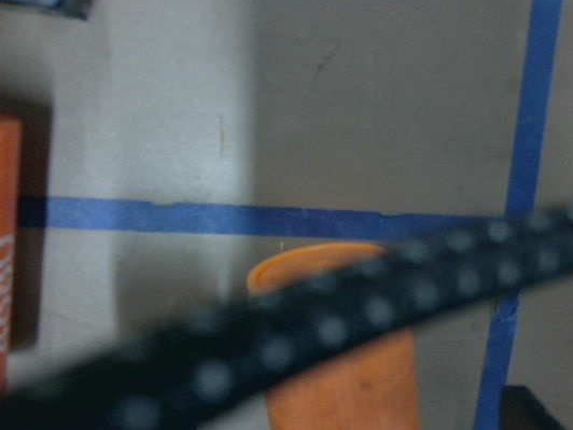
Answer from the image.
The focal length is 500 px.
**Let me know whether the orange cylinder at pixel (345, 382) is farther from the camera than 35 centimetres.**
No.

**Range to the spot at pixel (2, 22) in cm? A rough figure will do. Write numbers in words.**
Sixteen centimetres.

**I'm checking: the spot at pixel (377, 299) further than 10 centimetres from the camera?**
Yes.

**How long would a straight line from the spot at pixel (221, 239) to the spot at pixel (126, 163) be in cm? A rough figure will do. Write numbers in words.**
Four centimetres.

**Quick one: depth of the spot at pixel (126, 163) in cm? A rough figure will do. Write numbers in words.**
Seventeen centimetres.

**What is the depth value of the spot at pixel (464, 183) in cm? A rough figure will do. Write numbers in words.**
Seventeen centimetres.

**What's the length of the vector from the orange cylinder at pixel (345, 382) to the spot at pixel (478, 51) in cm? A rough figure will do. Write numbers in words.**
Twelve centimetres.

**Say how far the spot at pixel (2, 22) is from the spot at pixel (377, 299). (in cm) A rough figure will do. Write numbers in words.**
Fifteen centimetres.

